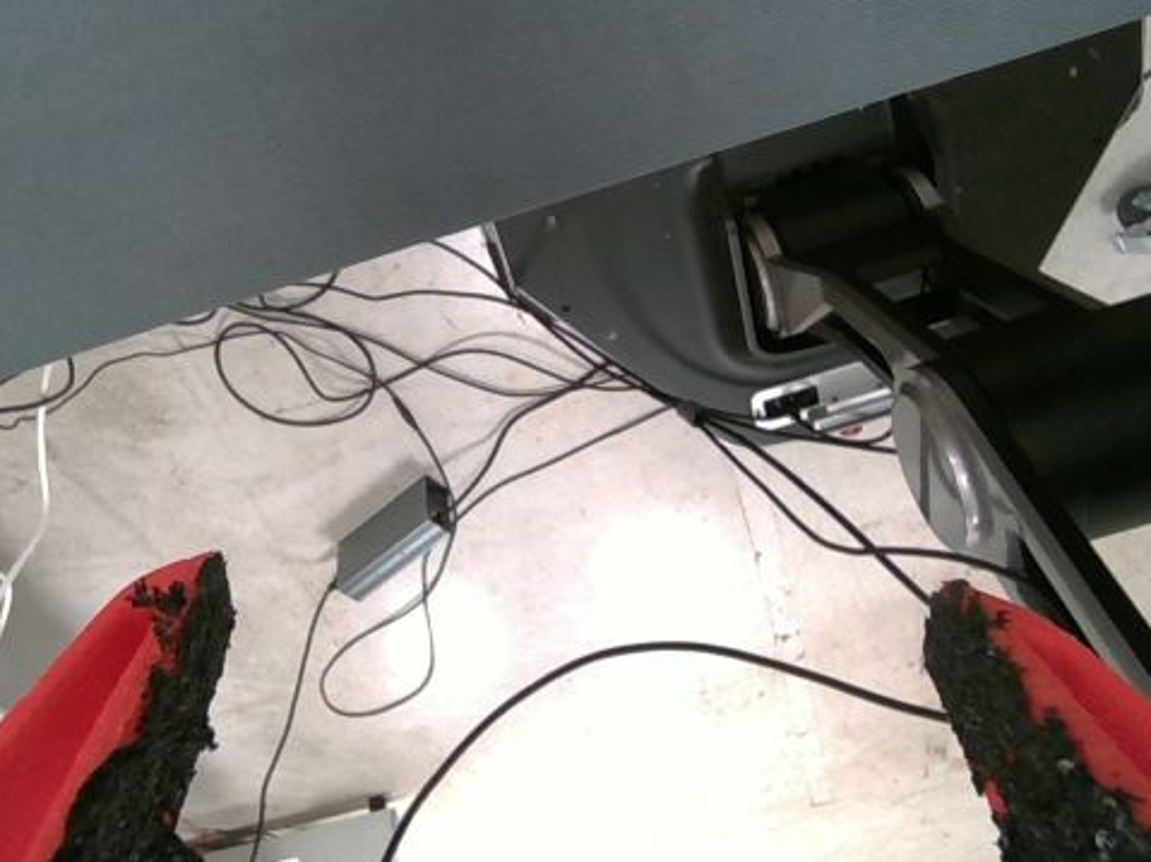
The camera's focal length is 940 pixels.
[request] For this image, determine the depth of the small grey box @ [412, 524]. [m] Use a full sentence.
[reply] The small grey box @ [412, 524] sits 1.526 m from the camera.
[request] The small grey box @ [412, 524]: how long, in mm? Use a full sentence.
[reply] At full length, the small grey box @ [412, 524] measures close to 235 mm.
